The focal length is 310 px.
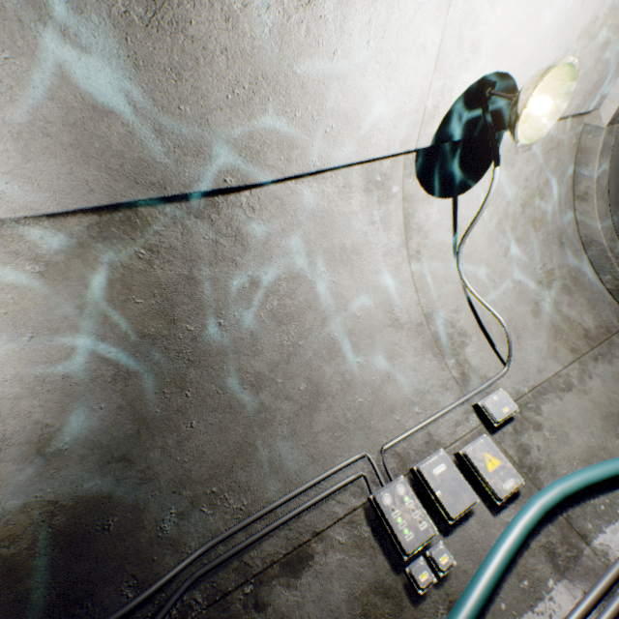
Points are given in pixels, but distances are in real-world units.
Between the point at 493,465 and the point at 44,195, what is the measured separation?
326 cm

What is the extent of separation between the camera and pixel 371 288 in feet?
8.78

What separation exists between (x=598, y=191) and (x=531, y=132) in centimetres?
217

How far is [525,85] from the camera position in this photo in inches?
73.2

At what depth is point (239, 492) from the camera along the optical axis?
2102mm

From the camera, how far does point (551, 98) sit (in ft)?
6.73

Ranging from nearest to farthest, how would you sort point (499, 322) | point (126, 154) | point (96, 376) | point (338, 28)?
1. point (126, 154)
2. point (338, 28)
3. point (96, 376)
4. point (499, 322)

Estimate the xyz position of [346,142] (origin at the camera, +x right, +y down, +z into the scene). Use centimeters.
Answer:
(24, -108, 201)

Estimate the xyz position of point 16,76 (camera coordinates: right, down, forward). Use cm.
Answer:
(-110, -87, 116)

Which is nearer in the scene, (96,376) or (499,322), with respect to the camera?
(96,376)

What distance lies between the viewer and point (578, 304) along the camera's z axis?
3.48 metres

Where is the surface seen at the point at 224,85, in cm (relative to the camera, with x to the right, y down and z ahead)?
(-41, -108, 149)

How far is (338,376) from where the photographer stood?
8.30 ft

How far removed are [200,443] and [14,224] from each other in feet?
5.31

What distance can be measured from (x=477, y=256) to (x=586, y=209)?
1.66 m

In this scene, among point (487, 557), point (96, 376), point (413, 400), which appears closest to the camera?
point (96, 376)

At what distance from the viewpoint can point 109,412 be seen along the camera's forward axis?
193 centimetres

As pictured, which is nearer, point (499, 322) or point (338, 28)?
point (338, 28)

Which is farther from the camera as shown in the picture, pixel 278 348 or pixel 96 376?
pixel 278 348

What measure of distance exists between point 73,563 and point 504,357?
11.7 ft

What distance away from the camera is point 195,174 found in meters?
1.69

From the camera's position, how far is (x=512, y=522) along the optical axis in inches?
84.5

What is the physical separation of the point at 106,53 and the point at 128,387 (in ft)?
5.65
